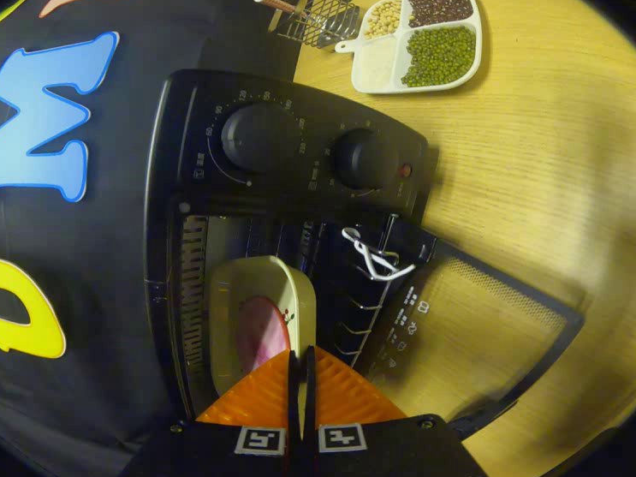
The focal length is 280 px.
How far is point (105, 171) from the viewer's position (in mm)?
328

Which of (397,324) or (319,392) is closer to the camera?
(319,392)

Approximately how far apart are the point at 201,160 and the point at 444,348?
217 millimetres

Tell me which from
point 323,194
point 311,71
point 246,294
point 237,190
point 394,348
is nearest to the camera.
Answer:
point 237,190

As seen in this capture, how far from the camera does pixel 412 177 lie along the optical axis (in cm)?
18.2

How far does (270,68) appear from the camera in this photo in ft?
1.247

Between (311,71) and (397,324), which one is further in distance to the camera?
(311,71)

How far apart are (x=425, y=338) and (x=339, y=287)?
0.089 m

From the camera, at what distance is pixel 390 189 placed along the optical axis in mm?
176

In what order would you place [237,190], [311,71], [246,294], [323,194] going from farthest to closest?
[311,71] > [246,294] > [323,194] > [237,190]

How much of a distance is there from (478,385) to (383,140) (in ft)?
0.671

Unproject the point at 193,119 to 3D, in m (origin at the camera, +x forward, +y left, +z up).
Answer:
(0.099, 0.053, 0.059)

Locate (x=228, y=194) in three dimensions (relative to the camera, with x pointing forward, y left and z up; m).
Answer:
(0.126, 0.043, 0.024)

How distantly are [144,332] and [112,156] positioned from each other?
0.374 m

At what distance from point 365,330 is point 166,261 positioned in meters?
0.148

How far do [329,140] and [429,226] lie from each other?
115 mm

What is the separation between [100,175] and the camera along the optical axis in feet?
1.067

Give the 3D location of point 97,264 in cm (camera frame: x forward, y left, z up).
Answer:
(35.7, 37.6, -5.1)

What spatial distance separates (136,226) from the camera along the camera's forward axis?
0.378 meters

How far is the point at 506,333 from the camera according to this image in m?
0.140

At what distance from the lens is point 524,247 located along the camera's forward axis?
13.6 centimetres

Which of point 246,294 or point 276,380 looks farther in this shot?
point 246,294

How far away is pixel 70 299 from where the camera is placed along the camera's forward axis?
340 mm
